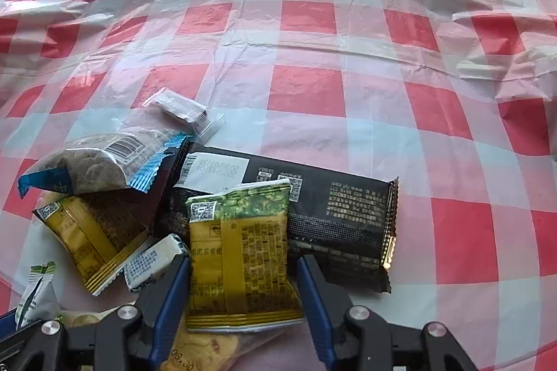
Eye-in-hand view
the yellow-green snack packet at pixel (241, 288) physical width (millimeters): 41
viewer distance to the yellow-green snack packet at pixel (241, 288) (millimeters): 111
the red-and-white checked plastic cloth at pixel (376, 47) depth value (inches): 8.1
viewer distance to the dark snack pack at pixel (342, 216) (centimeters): 12.8
